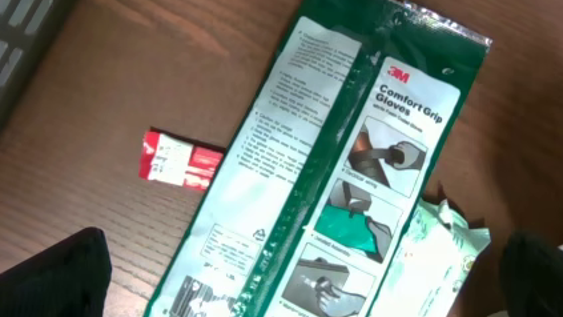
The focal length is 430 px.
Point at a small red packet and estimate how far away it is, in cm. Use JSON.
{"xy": [181, 161], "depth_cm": 30.4}
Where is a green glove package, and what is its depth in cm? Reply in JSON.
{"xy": [276, 275], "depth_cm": 28.3}
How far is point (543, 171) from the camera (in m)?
0.342
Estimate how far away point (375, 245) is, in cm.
28.6
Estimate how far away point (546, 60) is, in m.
0.354
